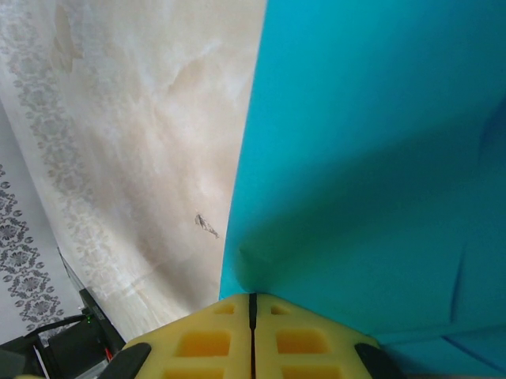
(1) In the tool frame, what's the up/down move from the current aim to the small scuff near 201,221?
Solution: Up 0.017 m.
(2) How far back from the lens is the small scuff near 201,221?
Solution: 0.108 m.
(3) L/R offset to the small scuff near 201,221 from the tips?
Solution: Left 0.018 m.
